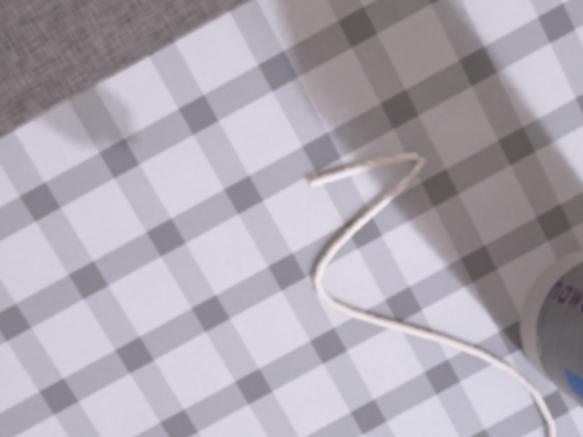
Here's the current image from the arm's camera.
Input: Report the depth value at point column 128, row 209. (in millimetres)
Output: around 210 mm
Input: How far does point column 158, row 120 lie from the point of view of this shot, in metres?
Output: around 0.208 m
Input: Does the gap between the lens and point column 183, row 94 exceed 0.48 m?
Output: no
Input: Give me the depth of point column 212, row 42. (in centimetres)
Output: around 20.6 cm
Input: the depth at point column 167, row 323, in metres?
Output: around 0.211 m
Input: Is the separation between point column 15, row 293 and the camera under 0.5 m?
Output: yes
